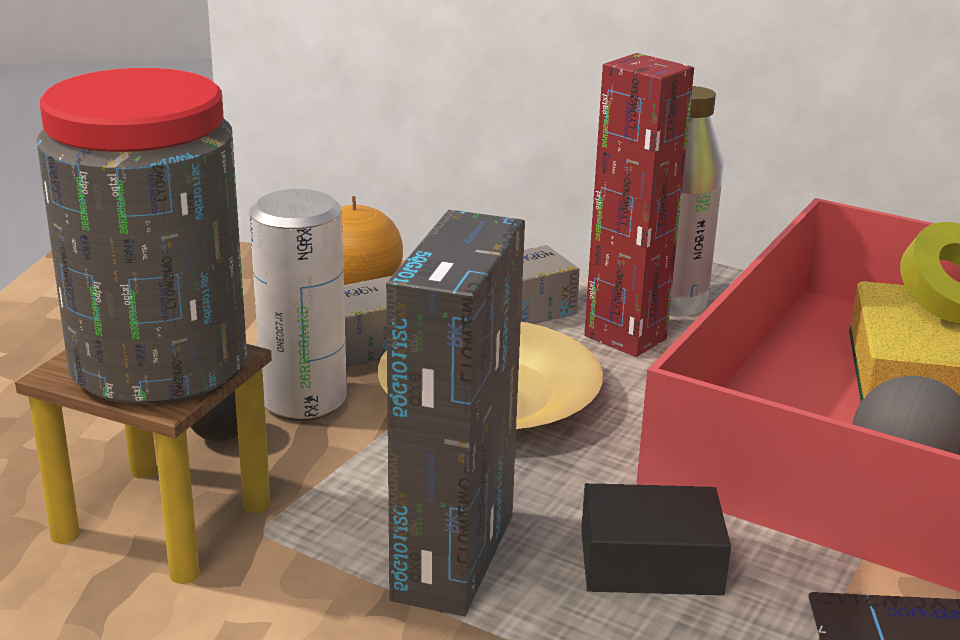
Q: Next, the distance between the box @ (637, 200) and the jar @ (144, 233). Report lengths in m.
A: My estimate is 0.358 metres.
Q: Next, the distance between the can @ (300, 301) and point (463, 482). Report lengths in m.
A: My estimate is 0.200 metres.
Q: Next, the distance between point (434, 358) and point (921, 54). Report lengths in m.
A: My estimate is 0.754 metres.
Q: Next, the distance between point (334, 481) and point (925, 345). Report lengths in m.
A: My estimate is 0.375 metres.
